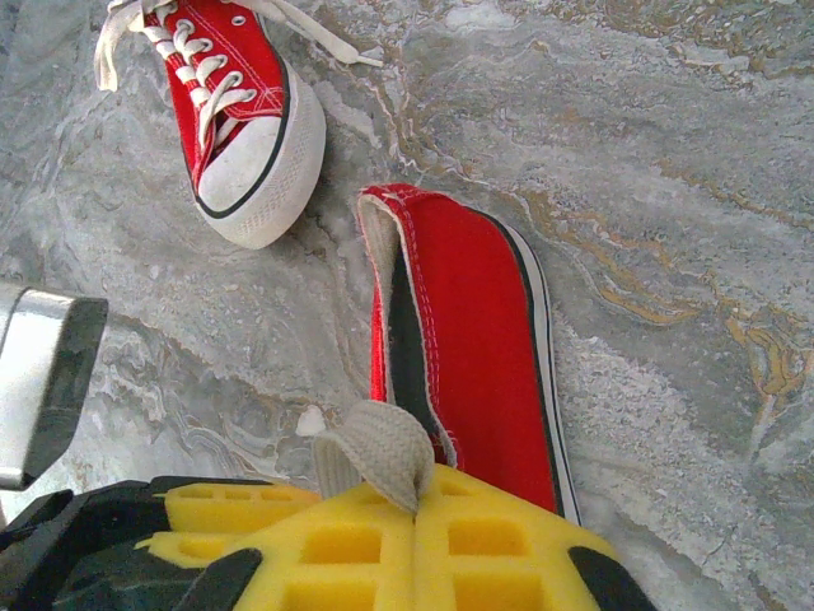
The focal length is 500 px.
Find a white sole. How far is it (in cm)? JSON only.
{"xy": [272, 209], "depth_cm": 24.2}
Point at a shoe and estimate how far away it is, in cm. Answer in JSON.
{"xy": [462, 311], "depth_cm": 17.3}
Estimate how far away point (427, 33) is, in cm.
25.8
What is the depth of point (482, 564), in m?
0.06
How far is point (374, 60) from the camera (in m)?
0.27
